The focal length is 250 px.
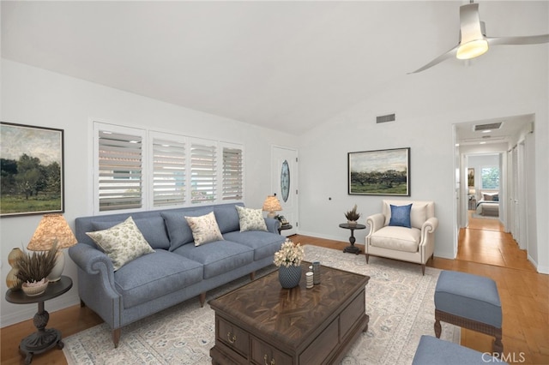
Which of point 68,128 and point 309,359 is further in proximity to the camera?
point 68,128

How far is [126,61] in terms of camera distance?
109 inches

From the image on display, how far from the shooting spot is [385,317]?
2.50 meters

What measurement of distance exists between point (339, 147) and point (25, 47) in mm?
5026

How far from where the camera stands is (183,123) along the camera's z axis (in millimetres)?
3934

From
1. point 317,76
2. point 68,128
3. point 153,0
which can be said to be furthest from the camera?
point 317,76

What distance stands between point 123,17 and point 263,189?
3.65 m

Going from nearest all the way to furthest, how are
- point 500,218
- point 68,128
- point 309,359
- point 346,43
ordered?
point 309,359 < point 68,128 < point 346,43 < point 500,218

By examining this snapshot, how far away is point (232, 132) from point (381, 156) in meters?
3.01

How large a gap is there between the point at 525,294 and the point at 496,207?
23.1ft

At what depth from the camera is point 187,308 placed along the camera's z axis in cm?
272

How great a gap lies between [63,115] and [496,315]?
441cm

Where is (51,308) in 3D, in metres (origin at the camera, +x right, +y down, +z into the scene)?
(-2.38, 1.34, 2.66)

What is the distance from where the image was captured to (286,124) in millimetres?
5477

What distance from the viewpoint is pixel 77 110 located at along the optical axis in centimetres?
288

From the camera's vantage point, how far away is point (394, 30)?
3.35 meters

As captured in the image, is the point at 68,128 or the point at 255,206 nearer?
the point at 68,128

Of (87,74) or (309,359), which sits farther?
(87,74)

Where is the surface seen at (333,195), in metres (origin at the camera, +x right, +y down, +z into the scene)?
(1.34, 0.30, 5.69)

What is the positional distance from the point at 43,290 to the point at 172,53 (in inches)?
102

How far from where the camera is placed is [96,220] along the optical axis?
2818mm

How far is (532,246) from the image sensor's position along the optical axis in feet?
12.9

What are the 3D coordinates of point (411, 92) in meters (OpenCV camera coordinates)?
(2.54, -1.66, 4.62)
